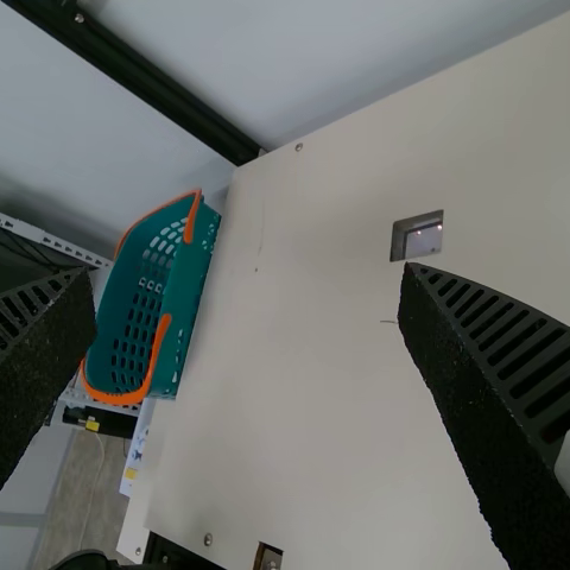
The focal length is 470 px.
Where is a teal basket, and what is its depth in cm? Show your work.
Pixel: (134, 361)
Edge pixels: (122, 405), (173, 201)
Size in the image = sqrt((173 - 122)^2 + (405 - 201)^2) = 210 px
Physical size ≈ 38.5 cm
Depth = focal length * physical size / size in the image = 470 * 38.5 / 210 = 86.2 cm
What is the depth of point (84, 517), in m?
2.345
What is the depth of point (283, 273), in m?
0.641
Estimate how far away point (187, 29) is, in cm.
64.0
